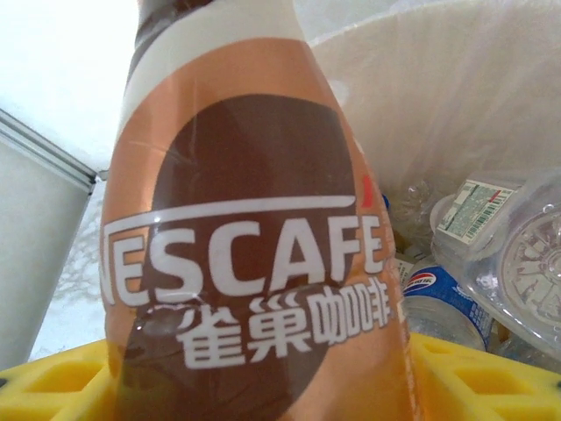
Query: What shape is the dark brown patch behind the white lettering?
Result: It is a rounded oval.
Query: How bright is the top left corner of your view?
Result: It is very bright and looks washed out.
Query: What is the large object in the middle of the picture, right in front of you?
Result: a Nescafe coffee bottle
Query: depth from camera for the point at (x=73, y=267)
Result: Approximately 26 inches
